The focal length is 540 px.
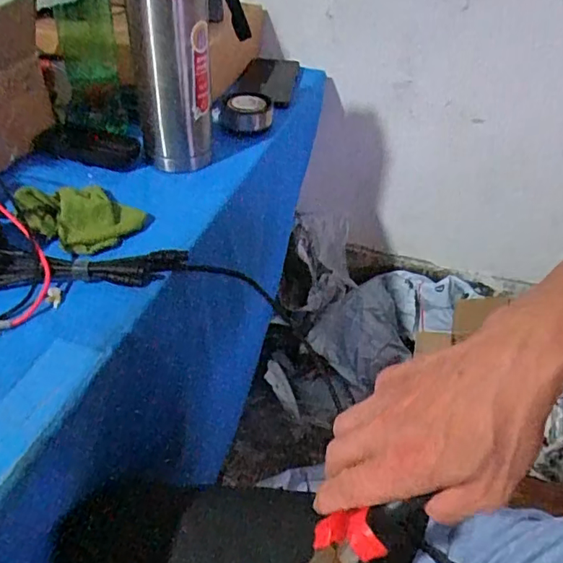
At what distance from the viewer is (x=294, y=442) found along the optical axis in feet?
3.256

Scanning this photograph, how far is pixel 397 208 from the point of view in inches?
39.16

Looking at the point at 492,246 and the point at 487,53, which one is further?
the point at 492,246

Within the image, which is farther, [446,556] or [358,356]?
[358,356]

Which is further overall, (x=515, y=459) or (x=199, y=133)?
(x=199, y=133)

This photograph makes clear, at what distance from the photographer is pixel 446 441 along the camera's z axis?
0.275m

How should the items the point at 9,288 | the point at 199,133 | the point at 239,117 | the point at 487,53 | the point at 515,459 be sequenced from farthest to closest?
the point at 487,53 > the point at 239,117 > the point at 199,133 > the point at 9,288 > the point at 515,459

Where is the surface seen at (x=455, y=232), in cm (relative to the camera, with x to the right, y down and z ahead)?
(32.5, -9.1, 100.8)

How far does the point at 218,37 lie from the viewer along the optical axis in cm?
84.7

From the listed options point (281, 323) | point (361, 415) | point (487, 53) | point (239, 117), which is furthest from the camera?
point (281, 323)

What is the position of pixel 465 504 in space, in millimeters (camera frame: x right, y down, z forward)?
(97, 117, 283)

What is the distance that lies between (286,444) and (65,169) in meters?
0.631

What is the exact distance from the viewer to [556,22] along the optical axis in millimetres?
742

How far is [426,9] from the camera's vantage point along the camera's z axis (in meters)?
0.768

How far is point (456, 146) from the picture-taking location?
2.921ft

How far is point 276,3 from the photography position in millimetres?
920

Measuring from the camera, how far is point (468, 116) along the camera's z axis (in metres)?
0.842

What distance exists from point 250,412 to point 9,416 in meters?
0.659

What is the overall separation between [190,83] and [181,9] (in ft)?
0.229

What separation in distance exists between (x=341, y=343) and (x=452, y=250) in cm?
27.5

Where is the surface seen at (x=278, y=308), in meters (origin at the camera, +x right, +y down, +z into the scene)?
(-0.006, 0.049, 0.978)

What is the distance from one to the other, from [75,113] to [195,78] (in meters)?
0.182

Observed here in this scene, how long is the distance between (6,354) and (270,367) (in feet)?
2.076
